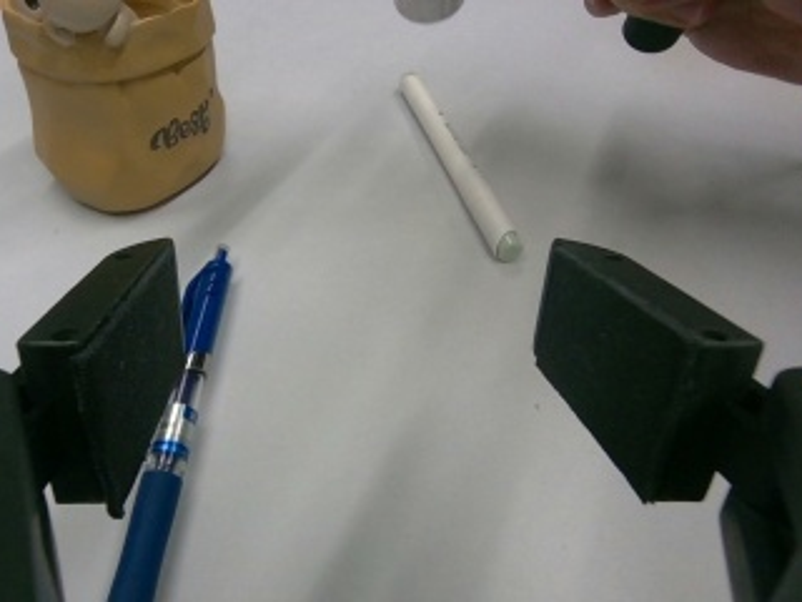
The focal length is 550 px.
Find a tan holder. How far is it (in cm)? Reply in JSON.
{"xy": [124, 114], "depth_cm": 20.8}
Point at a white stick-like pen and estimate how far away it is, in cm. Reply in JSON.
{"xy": [457, 161], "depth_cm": 25.8}
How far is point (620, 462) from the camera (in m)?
0.089
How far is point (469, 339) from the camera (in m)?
0.202
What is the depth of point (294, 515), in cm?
15.8
